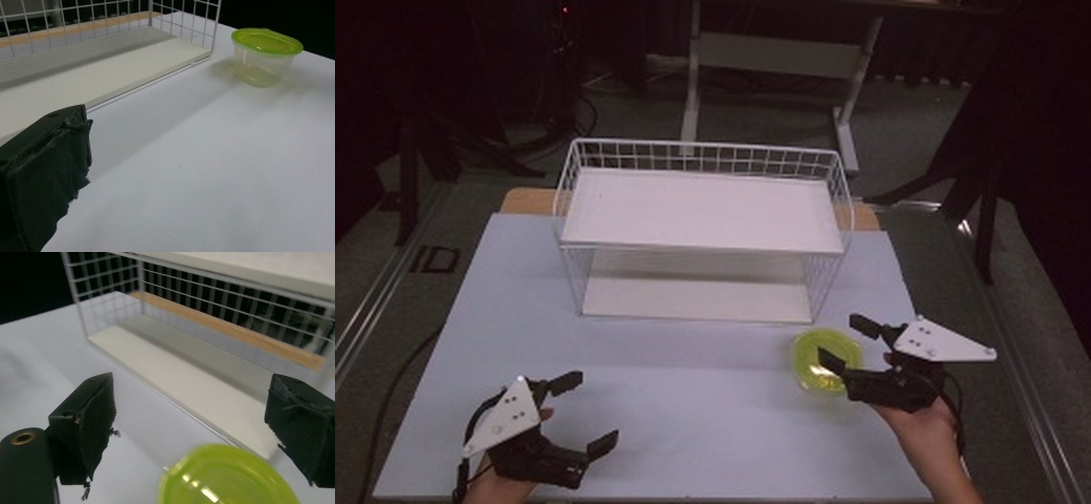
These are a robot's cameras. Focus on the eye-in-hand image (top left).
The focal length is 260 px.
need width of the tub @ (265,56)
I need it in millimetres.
approx. 84 millimetres
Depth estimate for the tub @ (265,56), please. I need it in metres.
approx. 0.353 metres
